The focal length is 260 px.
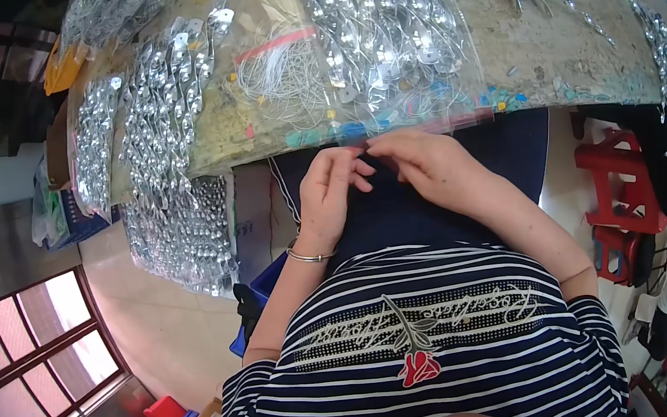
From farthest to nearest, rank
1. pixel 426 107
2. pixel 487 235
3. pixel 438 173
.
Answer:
1. pixel 426 107
2. pixel 487 235
3. pixel 438 173

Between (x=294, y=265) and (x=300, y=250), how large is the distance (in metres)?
0.022

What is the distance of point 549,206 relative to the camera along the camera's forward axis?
80.0 centimetres

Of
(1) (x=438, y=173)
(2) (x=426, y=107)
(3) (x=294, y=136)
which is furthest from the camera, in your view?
(3) (x=294, y=136)

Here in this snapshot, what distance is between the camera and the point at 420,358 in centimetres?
16.3

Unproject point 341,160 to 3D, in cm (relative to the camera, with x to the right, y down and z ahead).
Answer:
(0.8, -5.1, 27.5)

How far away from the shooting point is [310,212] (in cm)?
28.9

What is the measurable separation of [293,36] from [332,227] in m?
0.255

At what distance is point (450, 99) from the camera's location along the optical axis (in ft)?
0.927

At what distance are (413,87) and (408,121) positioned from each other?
4.4 centimetres

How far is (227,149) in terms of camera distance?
34.9 cm

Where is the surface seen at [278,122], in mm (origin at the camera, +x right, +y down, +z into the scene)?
(-72, -112, 326)

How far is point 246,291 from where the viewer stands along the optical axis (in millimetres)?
550

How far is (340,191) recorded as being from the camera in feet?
0.914

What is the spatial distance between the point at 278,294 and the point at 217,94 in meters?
0.293

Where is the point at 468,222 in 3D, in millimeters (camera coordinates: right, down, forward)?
(158, 18, 281)

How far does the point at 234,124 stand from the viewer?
33.9 cm

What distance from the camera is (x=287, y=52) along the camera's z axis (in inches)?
11.86

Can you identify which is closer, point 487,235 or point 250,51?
point 487,235

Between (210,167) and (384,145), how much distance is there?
0.253 metres

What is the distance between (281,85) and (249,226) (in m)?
0.628

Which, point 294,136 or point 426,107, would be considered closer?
point 426,107
